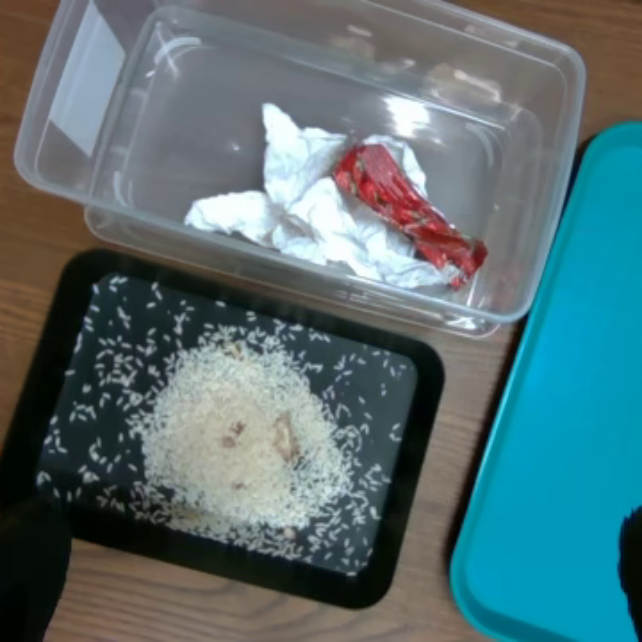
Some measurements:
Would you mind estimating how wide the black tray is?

Just about 19.9cm.

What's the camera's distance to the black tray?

It's roughly 41.8cm from the lens.

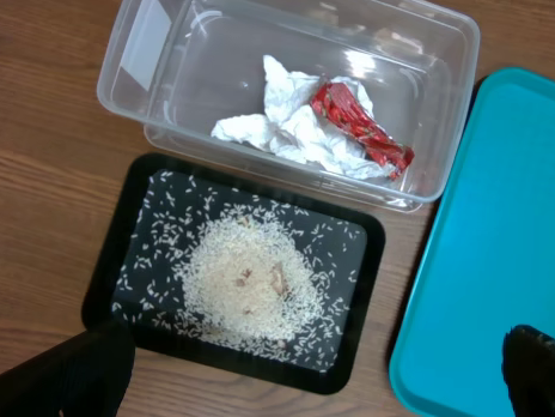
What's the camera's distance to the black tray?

It's roughly 42.3cm from the lens.

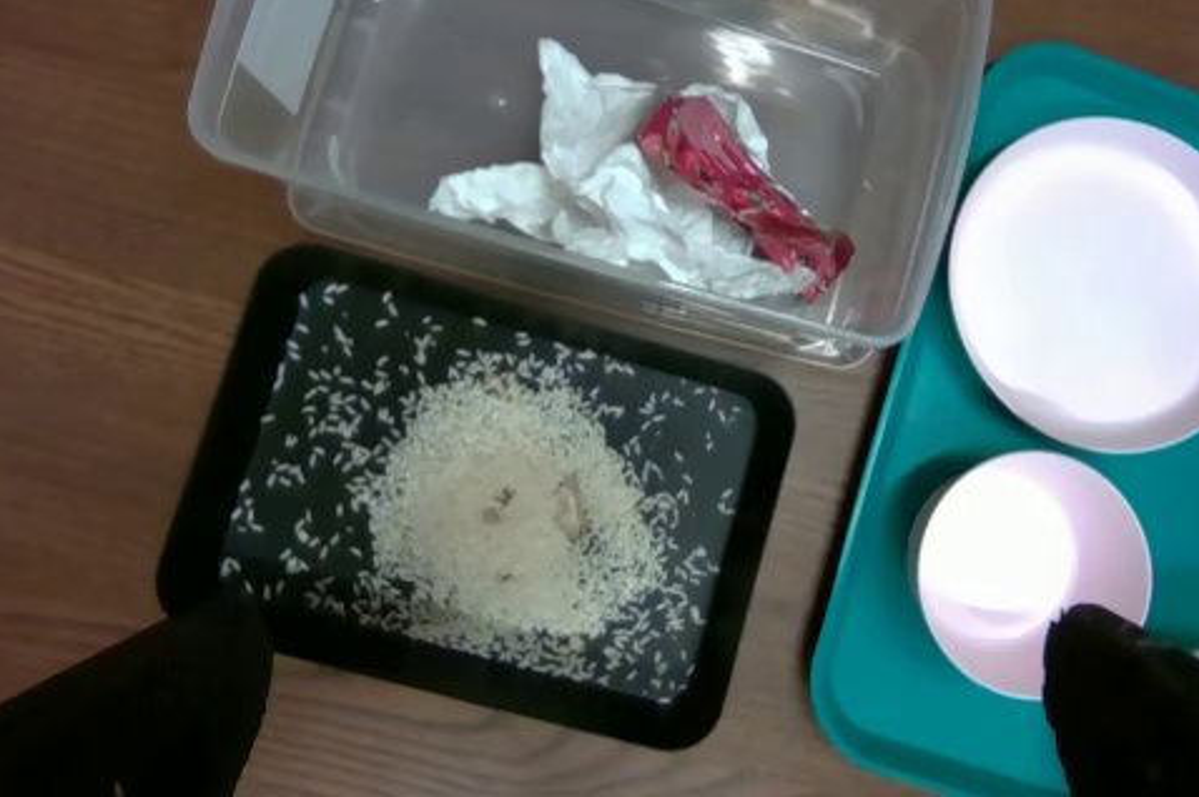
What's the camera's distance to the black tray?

It's roughly 41.8cm from the lens.

